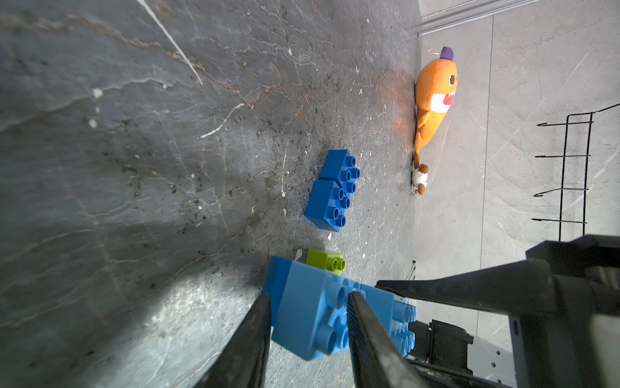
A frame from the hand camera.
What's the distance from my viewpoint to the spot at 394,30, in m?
0.384 m from the camera.
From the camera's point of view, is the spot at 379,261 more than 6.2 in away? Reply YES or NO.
YES
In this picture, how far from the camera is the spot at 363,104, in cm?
That's 27.2 cm.
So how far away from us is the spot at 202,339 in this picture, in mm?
Roughly 106 mm from the viewpoint.
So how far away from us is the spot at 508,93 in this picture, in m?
Roughly 0.593 m from the viewpoint.
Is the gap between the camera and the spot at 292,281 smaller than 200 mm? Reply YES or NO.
YES
